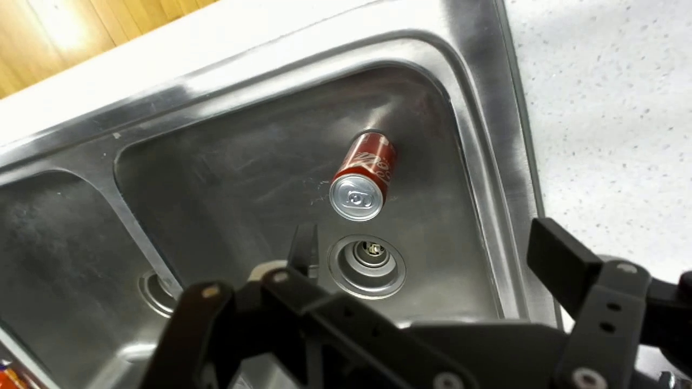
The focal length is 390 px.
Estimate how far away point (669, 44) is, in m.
0.250
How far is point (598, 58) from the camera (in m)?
0.262
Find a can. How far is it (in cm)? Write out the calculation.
Pixel: (361, 179)
Opposite edges: (338, 169), (389, 183)
Span in pixels = sqrt((389 - 338)^2 + (183 - 169)^2) = 53 px
True span ≈ 5.1 cm
Depth = focal length * true span / span in pixels = 390 * 5.1 / 53 = 37.5 cm
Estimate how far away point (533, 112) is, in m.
0.288
